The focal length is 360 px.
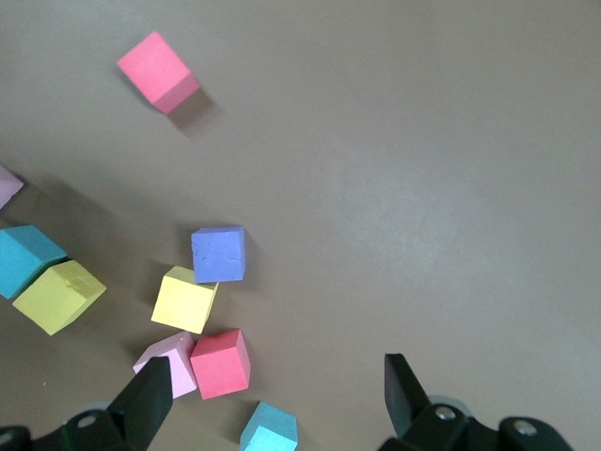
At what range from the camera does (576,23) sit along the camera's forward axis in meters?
0.513

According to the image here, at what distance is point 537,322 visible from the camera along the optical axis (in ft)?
1.803

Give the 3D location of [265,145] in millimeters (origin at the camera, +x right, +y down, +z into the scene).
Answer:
(-51, -111, 494)

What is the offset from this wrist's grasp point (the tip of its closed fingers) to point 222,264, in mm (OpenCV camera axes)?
(-88, -14, 283)

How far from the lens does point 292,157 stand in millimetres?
499

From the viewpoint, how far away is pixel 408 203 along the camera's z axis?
51.7cm

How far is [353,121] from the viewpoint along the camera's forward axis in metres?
0.501

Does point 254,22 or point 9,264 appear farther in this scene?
point 254,22

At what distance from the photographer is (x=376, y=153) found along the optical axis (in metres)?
0.507

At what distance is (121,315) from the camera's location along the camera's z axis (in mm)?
502

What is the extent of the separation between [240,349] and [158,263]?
16.3 cm

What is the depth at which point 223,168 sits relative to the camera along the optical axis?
0.493 meters

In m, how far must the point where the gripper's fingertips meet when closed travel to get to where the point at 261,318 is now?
0.364

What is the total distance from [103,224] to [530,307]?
2.064ft

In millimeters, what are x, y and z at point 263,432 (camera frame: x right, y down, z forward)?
(-51, 270, 474)

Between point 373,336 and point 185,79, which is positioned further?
point 373,336

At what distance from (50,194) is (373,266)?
0.450 metres

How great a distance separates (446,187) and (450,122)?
9.1 centimetres

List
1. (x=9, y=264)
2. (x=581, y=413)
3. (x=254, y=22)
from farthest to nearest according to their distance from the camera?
1. (x=581, y=413)
2. (x=254, y=22)
3. (x=9, y=264)

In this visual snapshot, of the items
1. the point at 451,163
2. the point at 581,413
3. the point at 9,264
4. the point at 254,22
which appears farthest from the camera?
the point at 581,413

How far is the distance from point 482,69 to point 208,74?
37.9 cm

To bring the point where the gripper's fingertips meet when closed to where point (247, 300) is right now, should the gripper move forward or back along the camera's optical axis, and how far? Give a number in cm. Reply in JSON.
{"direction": "forward", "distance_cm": 35.0}

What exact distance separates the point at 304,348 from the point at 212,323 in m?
0.137

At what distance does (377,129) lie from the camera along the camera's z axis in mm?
504

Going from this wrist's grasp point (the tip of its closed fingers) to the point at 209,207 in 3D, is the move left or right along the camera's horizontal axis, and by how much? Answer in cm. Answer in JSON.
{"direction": "left", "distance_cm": 11.6}

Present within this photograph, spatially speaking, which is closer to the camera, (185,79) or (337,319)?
(185,79)

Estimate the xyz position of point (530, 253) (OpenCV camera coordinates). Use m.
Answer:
(0.340, 0.039, 0.538)
